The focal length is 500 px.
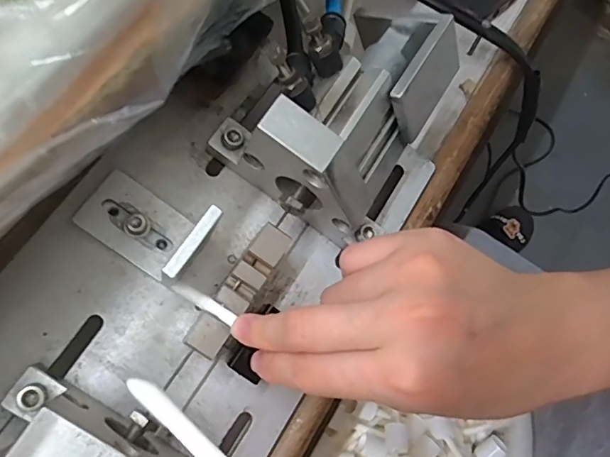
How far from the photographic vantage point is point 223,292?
0.236 meters

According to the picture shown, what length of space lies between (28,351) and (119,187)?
0.293ft

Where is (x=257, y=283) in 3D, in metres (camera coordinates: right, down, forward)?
(-0.023, 0.026, 0.241)

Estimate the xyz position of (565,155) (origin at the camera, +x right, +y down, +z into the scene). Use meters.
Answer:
(0.622, -0.174, 1.194)

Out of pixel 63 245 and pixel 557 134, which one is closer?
pixel 63 245

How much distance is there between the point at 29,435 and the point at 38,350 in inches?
2.92

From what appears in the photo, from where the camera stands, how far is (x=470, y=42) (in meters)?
0.371

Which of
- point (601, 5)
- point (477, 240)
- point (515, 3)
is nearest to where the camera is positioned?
point (515, 3)

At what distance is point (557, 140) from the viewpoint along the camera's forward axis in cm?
124.2

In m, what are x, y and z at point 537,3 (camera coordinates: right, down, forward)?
(0.178, -0.172, 0.382)

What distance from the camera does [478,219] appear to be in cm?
108.5

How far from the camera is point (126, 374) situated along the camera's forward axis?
0.813 ft

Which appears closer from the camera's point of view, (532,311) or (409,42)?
(532,311)

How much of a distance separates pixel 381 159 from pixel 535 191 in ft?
3.553

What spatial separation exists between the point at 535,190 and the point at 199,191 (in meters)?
1.126

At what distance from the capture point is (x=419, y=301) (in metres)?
0.174

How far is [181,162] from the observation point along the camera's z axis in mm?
275

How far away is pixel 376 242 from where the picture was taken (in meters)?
0.210

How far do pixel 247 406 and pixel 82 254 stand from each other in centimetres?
11.5

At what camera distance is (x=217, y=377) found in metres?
0.260

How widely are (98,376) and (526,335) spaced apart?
195 millimetres

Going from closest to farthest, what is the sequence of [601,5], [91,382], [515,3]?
[91,382] < [515,3] < [601,5]

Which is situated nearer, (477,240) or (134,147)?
(134,147)
